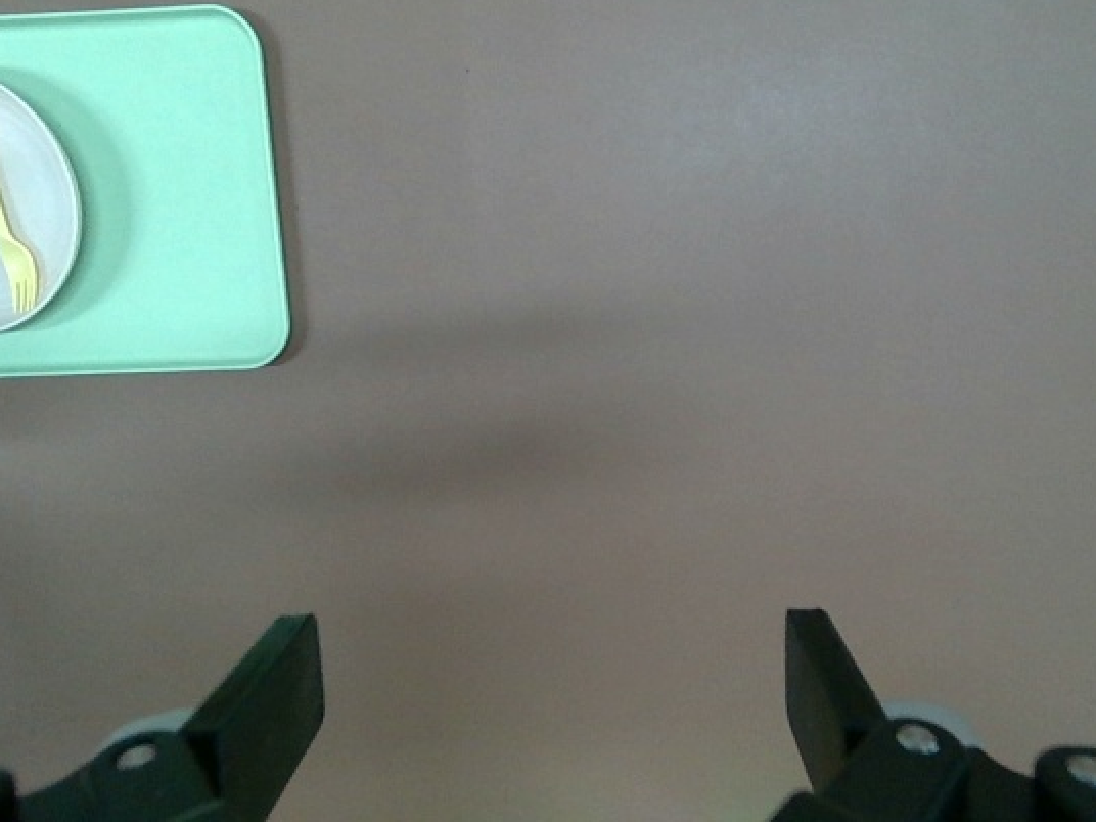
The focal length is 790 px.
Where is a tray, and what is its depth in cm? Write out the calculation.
Position in the image: (154, 101)
Edge pixels: (106, 10), (119, 370)
Size in the image = sqrt((119 - 106)^2 + (370 - 10)^2) = 360 px
Real size: about 26.8 cm
Depth = focal length * real size / size in the image = 790 * 26.8 / 360 = 58.8 cm
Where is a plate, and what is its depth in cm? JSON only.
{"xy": [35, 176], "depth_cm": 58.8}
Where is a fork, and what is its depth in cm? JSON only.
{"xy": [21, 268], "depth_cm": 59.6}
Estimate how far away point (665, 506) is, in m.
0.616
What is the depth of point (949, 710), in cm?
63.3
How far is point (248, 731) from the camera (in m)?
0.119
